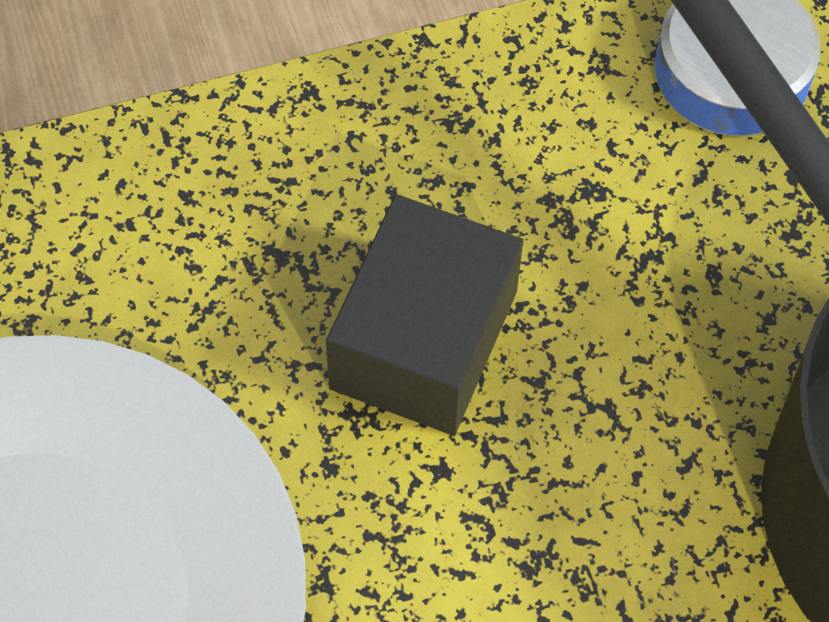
How far would I have to move to get from the box at <423, 314> to the spot at pixel <42, 555> in a straight line? Roughly is fine.
Answer: ~8 inches
If you stretched a string from the spot at pixel <272, 9> straight to the spot at pixel <23, 46>, how long would it be? Roughly is fine.
Answer: ~10 inches
Estimate depth: the box at <423, 314>. Roughly is fine.
Answer: ~36 inches
How far is it from the spot at pixel <673, 104> over to the spot at pixel <376, 253>? Roughly is fine.
Answer: ~8 inches
i need the depth for the spot at pixel <23, 46>
Roughly is fine.
Answer: ~78 inches
Quick one: how much further out is the spot at pixel <272, 9> than the spot at pixel <42, 555>? Roughly is fine.
Answer: ~43 inches
Depth to the spot at pixel <390, 113>, please. Roughly is fine.
Answer: ~40 inches
